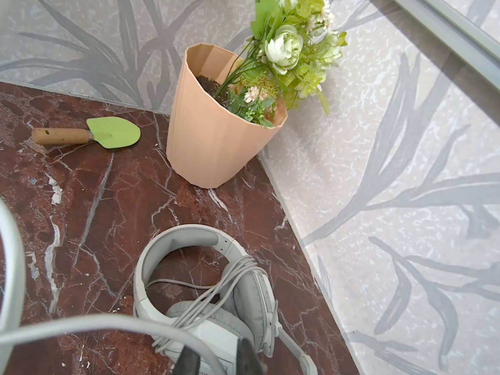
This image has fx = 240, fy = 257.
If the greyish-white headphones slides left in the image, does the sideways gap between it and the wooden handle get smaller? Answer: Yes
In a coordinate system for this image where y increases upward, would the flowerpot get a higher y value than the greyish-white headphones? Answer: Yes
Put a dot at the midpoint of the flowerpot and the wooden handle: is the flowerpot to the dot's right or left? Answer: Right
